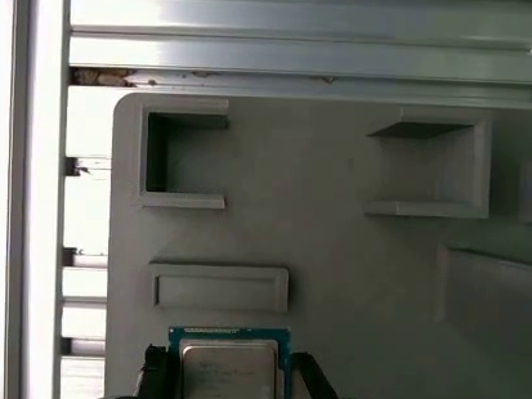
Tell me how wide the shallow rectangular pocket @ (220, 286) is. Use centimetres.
1.9
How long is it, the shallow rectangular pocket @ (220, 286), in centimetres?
5.4
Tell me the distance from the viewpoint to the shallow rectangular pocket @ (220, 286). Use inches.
8.2
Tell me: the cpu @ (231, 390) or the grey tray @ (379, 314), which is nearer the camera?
cpu
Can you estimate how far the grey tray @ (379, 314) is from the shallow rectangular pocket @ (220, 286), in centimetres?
7.0
